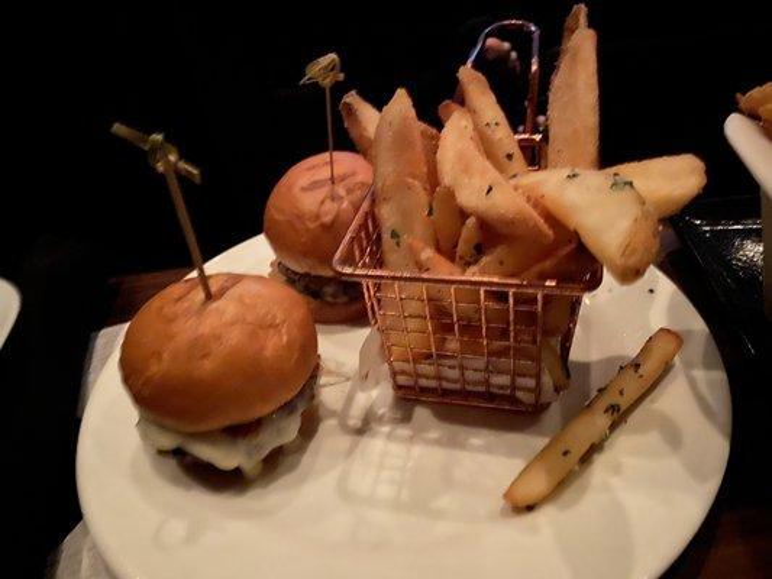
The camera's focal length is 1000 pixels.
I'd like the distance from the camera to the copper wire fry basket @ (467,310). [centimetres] I'd say 38.4 cm.
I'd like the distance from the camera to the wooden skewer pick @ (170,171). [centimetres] I'd say 35.7 cm.
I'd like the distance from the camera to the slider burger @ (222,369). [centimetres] I'd say 37.8 cm.
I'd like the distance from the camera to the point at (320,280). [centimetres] I'd say 48.6 cm.
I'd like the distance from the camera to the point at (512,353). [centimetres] I'd say 39.5 cm.
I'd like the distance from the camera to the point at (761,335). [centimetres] I'd say 40.5 cm.
